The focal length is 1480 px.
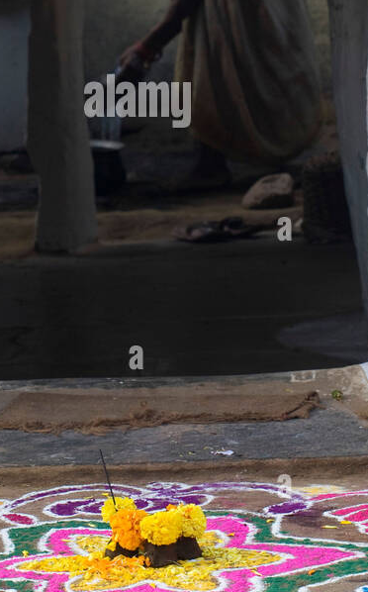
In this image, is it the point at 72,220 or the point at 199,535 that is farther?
the point at 72,220

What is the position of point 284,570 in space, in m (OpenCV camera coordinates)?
(0.22, 0.60, 3.35)

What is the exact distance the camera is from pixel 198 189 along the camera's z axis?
10.0 m

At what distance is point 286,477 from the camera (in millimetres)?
4014

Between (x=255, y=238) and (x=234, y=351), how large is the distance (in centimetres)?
275

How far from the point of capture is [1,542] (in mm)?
3616

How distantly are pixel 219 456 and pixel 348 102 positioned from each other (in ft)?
7.97

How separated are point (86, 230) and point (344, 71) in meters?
2.57

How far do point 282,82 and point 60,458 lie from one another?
5941mm

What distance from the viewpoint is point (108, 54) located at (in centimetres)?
1111

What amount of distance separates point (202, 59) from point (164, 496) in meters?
6.22

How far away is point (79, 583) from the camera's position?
131 inches

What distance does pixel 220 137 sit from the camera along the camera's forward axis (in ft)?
32.4

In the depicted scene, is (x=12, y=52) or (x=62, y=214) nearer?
(x=62, y=214)

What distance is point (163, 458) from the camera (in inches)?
164

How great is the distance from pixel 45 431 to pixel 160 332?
181 centimetres

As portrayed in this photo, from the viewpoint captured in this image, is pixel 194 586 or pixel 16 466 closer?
pixel 194 586

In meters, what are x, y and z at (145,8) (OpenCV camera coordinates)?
(-0.29, -2.18, 11.08)

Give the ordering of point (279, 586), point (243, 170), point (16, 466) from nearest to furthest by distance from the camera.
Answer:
point (279, 586)
point (16, 466)
point (243, 170)

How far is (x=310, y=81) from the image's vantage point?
32.0ft

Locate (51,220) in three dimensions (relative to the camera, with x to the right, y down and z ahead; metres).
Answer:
(-0.74, -0.42, 8.28)

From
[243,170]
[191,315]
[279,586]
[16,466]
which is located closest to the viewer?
[279,586]

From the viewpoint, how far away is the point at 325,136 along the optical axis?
10.9 metres
